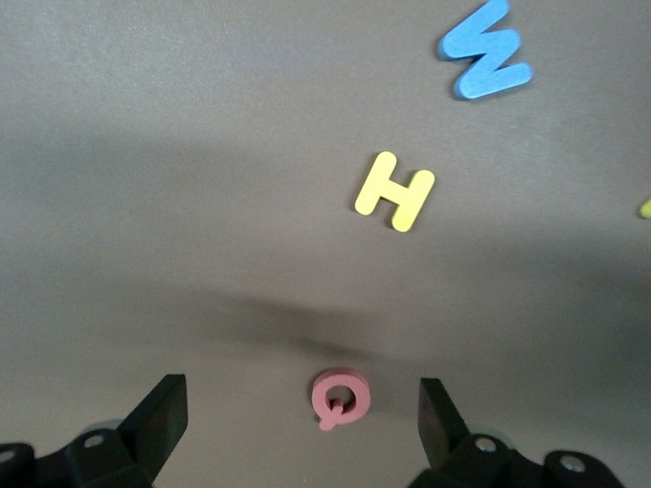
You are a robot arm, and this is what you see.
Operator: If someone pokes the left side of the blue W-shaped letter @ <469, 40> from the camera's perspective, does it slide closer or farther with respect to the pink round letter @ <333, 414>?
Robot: farther
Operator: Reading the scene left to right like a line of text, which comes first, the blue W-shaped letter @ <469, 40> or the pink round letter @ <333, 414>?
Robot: the pink round letter
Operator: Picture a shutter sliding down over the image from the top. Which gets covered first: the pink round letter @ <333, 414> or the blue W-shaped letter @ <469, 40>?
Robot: the blue W-shaped letter
